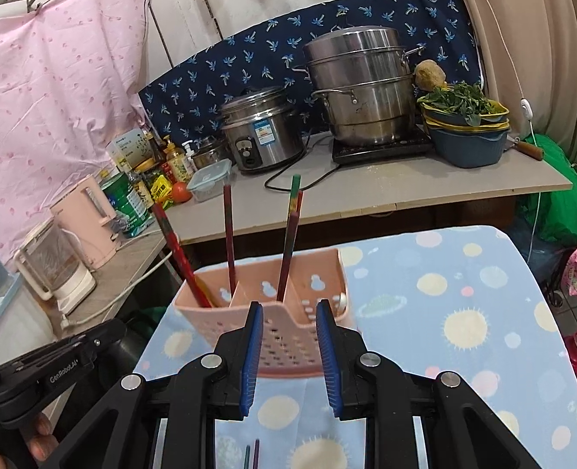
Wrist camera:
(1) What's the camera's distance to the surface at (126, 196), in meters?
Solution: 0.750 m
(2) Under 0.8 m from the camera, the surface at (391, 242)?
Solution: yes
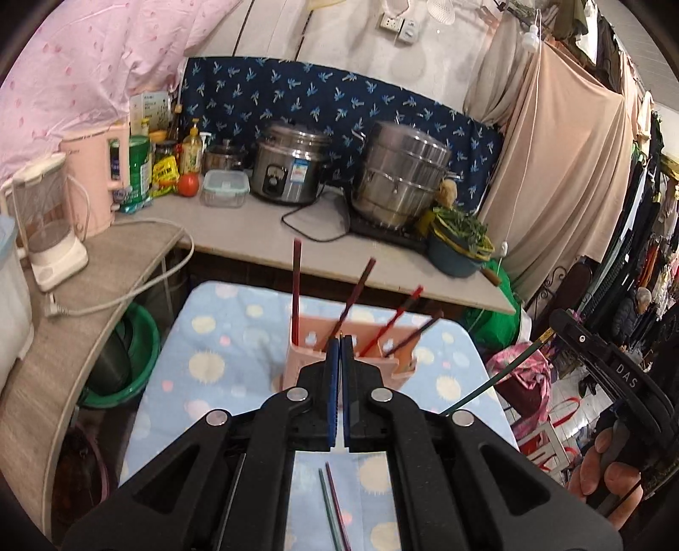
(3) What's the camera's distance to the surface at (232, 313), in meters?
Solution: 0.481 m
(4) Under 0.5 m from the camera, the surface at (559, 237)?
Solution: no
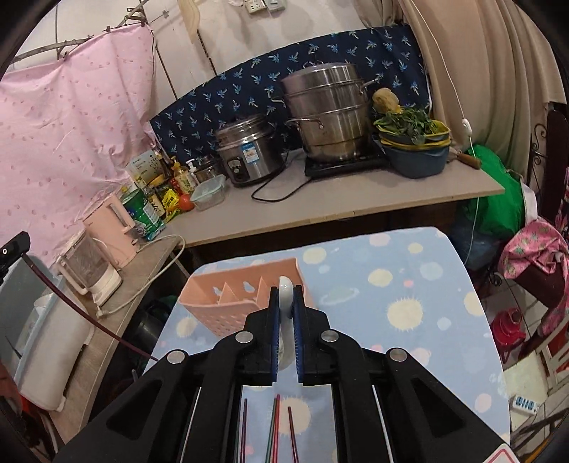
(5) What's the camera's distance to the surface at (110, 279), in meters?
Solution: 0.561 m
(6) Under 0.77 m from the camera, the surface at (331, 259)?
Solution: yes
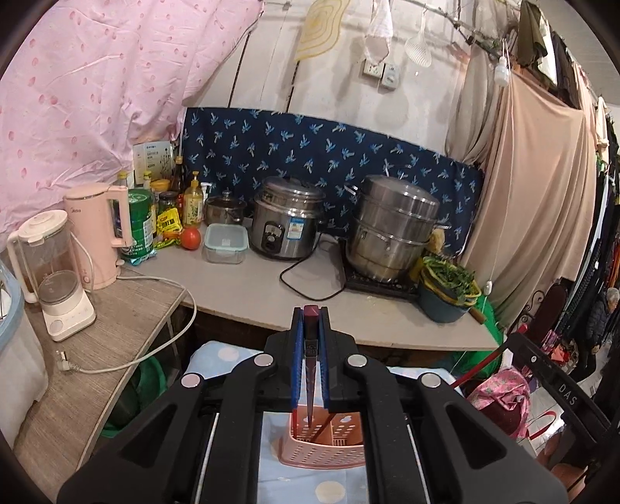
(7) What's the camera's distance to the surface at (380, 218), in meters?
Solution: 0.695 m
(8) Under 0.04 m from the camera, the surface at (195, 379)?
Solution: no
